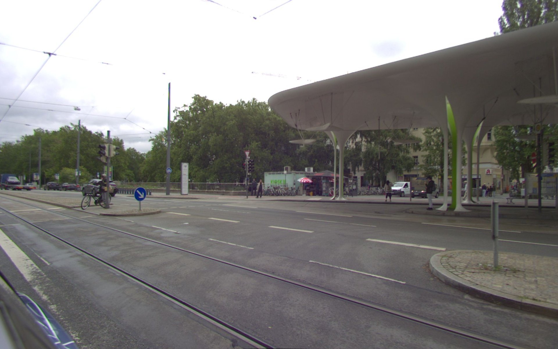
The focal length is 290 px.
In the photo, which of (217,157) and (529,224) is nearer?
(529,224)

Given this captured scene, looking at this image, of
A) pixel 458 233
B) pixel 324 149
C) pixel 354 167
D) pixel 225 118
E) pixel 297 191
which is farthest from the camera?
pixel 225 118

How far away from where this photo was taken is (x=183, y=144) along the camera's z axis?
71.2 meters

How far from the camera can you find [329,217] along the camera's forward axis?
12464 mm

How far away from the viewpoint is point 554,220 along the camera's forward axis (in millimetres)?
12673

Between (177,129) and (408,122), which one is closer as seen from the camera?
(408,122)

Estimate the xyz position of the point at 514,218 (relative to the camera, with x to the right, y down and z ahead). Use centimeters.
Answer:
(1101, 200, 1331)

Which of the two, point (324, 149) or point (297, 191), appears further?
point (324, 149)

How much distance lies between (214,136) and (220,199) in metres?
38.5

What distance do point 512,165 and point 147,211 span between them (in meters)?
45.1

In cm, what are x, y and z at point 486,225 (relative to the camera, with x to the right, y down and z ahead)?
(774, 186, 1061)

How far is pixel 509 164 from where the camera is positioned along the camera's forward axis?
1511 inches

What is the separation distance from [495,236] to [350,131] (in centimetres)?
1729

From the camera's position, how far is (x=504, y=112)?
20506 mm

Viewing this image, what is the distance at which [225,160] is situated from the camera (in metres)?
61.7

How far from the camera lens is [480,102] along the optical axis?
14.6 metres

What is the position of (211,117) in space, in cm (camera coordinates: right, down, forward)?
(-1675, -1436, 7711)

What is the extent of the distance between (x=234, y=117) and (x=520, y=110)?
58.3 meters

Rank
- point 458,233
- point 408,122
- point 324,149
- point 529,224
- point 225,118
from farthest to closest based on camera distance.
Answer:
point 225,118 → point 324,149 → point 408,122 → point 529,224 → point 458,233

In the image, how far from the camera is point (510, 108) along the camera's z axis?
20.0 metres

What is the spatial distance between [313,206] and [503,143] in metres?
33.7

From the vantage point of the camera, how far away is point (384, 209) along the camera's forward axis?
17.5 m

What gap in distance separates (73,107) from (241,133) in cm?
3579
